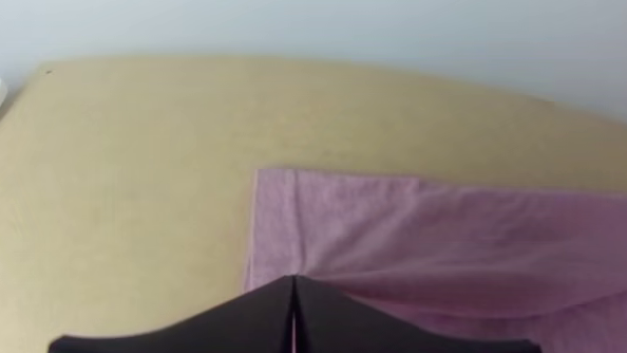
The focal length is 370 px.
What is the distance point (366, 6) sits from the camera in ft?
1.368

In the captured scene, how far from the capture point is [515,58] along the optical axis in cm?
46.3

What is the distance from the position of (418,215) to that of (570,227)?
133 millimetres

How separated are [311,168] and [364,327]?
18.7cm

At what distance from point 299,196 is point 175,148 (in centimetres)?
9.5

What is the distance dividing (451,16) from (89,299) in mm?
487

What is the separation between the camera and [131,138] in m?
0.245

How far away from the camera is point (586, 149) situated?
1.082ft

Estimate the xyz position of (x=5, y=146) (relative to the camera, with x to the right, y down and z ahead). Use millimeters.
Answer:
(-255, -28, 223)

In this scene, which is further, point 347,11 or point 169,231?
point 347,11

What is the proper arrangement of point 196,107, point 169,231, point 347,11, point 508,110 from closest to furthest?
point 169,231 → point 196,107 → point 508,110 → point 347,11

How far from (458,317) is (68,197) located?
24.9cm

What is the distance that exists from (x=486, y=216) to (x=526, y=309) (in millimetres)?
70

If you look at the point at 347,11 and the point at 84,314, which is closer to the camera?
the point at 84,314

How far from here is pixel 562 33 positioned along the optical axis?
0.429 metres

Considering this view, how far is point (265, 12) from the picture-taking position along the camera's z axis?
41.8 centimetres

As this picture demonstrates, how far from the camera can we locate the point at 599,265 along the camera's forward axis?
0.656 ft

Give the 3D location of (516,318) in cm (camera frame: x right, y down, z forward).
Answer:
(12.1, 8.1, 17.8)

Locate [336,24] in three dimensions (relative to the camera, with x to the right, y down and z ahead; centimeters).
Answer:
(3.0, -19.2, 43.3)

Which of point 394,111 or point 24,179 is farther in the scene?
point 394,111

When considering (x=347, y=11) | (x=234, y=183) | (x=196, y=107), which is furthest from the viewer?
(x=347, y=11)

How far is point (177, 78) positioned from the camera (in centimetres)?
30.9

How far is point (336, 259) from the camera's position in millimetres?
193
